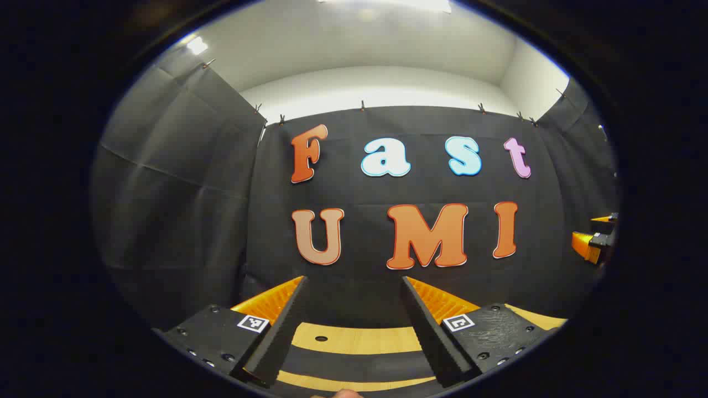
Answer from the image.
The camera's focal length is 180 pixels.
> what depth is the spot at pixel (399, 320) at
59.0 cm
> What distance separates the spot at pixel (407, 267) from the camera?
62.2 cm
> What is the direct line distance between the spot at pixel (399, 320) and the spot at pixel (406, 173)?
72.2 cm
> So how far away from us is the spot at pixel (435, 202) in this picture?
63.5 cm
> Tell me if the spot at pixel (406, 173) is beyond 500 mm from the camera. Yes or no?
yes
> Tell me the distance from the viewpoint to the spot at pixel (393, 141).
72.4 cm
